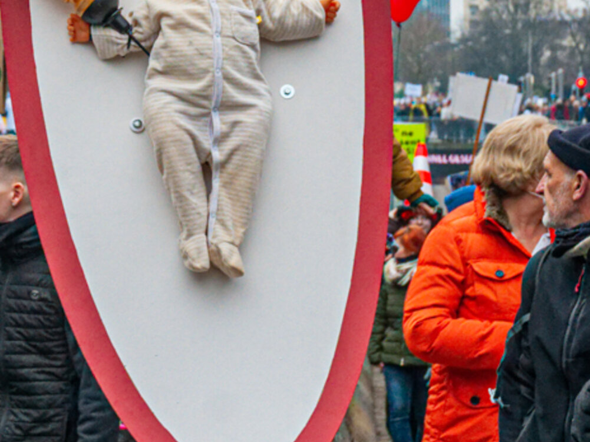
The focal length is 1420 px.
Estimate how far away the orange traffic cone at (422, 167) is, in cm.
843.8
